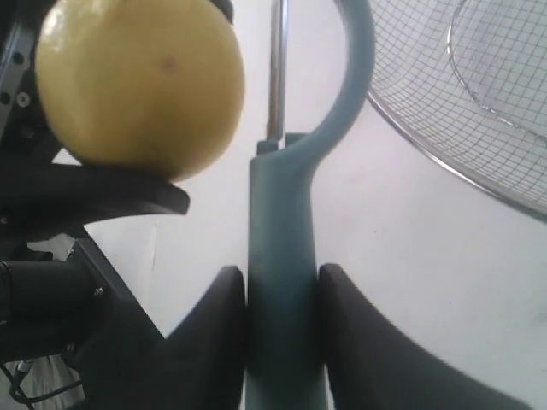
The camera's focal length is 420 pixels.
Estimate how far from the lens the spot at pixel (485, 269) is. about 24.5cm
Please compute the straight-line distance between the spot at pixel (415, 294) and the spot at pixel (404, 88). about 13.7cm
Checking: how far is the spot at pixel (404, 88) from my camera right now? about 29.0cm
